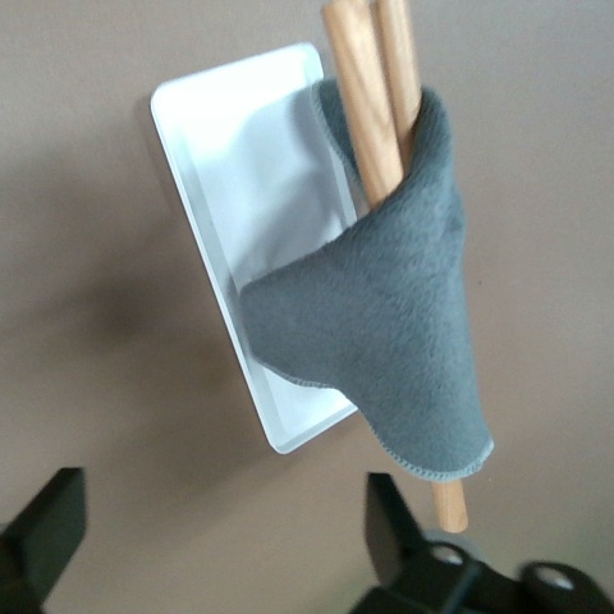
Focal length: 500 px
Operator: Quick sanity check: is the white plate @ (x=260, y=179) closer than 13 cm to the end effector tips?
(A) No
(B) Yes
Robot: (A)
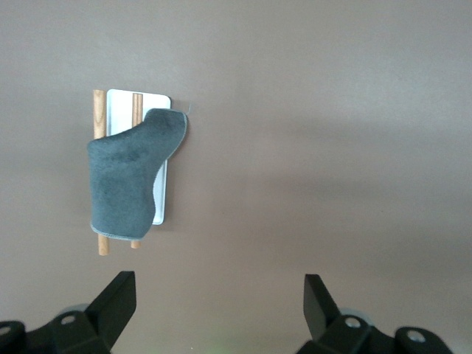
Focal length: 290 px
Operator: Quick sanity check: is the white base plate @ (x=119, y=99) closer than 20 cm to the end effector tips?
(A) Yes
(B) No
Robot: (B)
